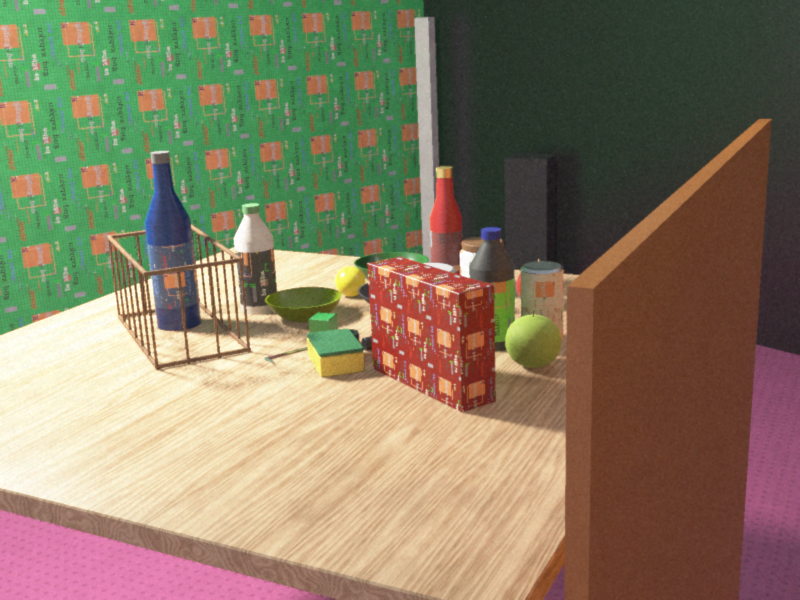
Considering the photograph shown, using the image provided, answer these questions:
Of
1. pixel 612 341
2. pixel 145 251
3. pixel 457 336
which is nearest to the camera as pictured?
pixel 612 341

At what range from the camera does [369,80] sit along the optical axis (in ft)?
15.448

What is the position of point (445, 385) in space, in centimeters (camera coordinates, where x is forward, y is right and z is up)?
(126.5, 6.0, -11.4)

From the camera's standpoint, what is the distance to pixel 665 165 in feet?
12.855

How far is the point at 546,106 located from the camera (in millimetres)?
4345

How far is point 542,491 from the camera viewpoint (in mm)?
1033

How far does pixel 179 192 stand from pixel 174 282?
2.665 metres

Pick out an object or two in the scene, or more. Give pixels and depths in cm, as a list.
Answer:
- bottle [170,251]: 159.5 cm

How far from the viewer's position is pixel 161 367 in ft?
4.761

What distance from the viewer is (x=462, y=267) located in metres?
1.751

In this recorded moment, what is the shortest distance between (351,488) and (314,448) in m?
0.118

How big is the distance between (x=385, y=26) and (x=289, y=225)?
110.3cm

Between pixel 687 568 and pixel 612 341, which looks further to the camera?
pixel 687 568

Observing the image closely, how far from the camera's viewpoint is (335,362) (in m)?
1.389

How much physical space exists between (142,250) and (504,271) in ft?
9.742

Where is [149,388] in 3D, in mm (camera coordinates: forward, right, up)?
(1379, -362, -128)

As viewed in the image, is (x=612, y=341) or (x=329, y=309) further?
(x=329, y=309)

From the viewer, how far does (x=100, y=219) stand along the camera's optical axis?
3968mm
